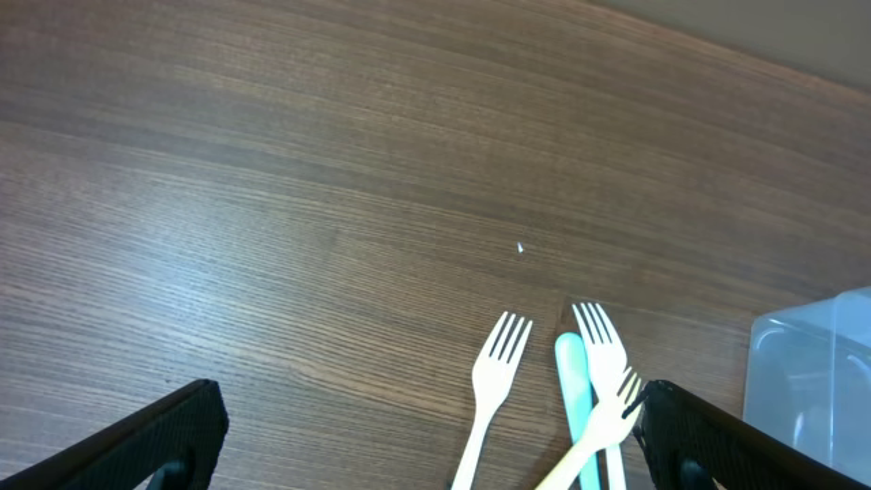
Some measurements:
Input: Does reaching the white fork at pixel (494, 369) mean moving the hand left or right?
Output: right
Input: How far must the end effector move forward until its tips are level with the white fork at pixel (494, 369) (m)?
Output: approximately 0.152 metres
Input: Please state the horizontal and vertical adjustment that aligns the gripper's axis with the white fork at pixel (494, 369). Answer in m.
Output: right 0.038 metres and down 0.126 metres
